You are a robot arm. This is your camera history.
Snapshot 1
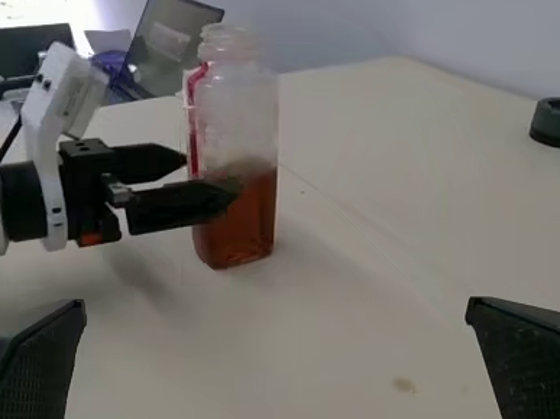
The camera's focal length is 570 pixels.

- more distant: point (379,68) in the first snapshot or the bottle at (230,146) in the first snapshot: Point (379,68) in the first snapshot.
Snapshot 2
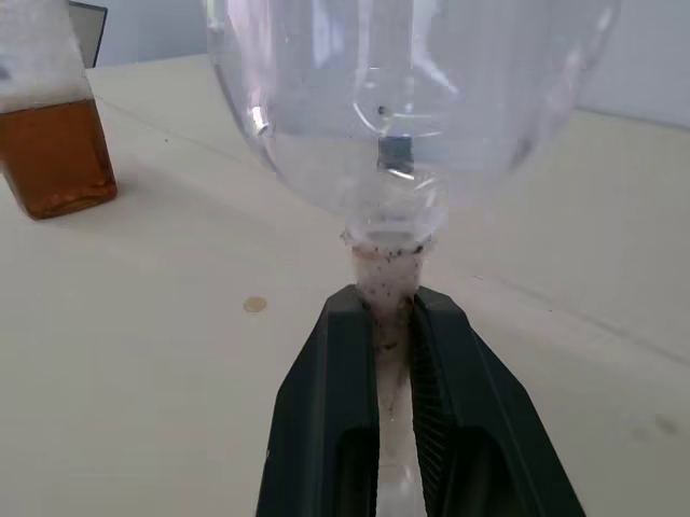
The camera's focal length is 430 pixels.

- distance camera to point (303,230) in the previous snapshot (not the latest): 452 millimetres.
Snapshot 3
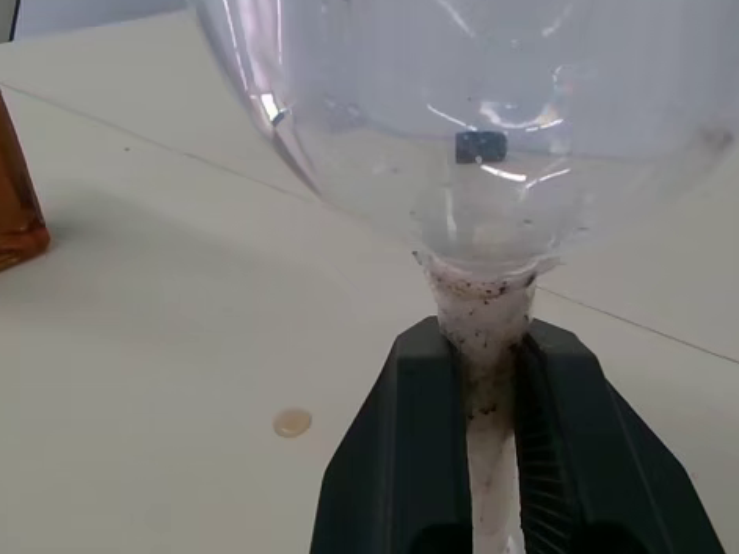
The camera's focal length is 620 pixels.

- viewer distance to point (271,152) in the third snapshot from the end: 372 millimetres.
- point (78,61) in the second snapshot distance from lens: 229 millimetres.
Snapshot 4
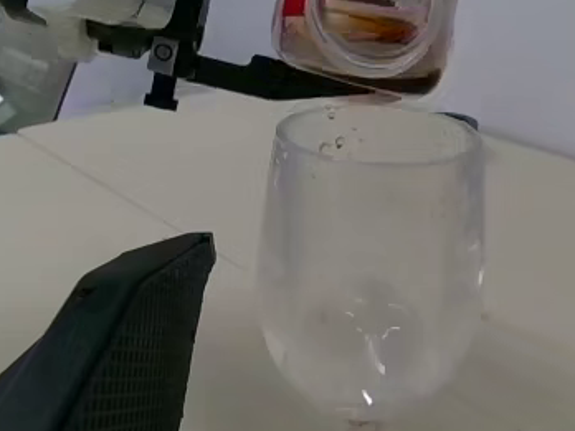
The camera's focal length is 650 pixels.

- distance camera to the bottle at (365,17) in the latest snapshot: 186 millimetres.
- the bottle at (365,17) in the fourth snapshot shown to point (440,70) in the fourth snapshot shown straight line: 28 millimetres.
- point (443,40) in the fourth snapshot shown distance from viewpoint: 187 millimetres.
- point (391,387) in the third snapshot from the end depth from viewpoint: 90 millimetres.
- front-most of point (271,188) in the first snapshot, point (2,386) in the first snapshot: Point (2,386) in the first snapshot.
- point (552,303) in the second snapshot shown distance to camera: 206 millimetres.
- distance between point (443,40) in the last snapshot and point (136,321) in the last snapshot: 143 millimetres.
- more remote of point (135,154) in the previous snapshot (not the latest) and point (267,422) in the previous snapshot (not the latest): Point (135,154) in the previous snapshot (not the latest).
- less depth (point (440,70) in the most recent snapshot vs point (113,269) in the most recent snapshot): Point (113,269) in the most recent snapshot.
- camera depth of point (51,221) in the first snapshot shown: 319 millimetres.
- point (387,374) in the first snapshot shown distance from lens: 315 millimetres.
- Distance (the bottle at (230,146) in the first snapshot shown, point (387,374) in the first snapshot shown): 163 millimetres.
